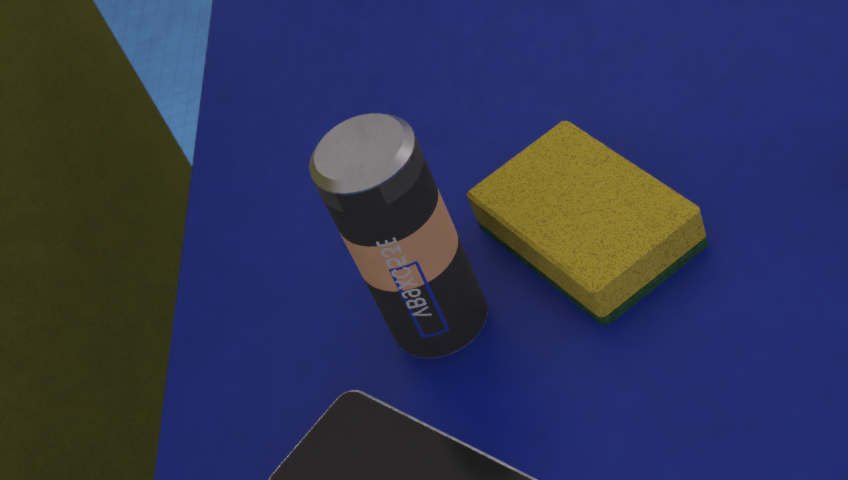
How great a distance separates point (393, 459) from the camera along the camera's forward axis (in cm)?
69.0

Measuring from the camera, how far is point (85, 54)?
1.387 metres

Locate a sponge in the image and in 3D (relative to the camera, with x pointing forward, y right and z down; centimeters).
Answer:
(588, 221), at (72.9, 8.6, -1.0)

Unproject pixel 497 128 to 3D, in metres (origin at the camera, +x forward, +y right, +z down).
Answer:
(0.846, 0.044, -0.067)

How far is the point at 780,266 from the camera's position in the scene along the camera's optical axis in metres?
0.707

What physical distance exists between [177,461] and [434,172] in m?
0.229

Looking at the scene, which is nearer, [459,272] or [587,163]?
[459,272]

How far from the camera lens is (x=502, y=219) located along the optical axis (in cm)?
75.0

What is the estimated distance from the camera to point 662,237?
0.706 metres

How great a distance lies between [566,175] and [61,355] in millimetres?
588

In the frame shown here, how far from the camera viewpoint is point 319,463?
2.304 ft

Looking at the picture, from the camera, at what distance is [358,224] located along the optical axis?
26.07 inches

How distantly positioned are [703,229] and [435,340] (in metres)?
0.149

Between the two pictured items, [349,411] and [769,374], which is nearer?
[769,374]

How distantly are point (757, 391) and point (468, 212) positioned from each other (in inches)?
8.41

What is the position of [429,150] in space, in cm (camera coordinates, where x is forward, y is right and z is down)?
(85.2, 0.3, -5.4)

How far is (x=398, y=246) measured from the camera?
672mm

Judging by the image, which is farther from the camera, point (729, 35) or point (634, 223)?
point (729, 35)
